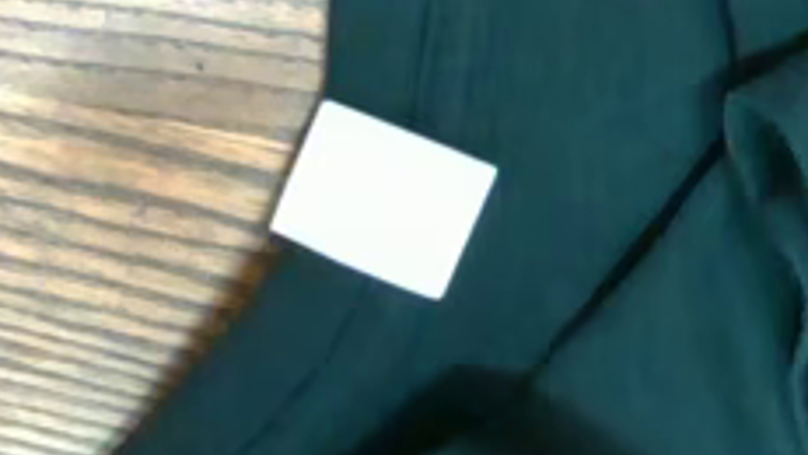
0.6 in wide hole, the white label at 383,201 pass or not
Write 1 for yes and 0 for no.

0

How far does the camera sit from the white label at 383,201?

21.7 cm

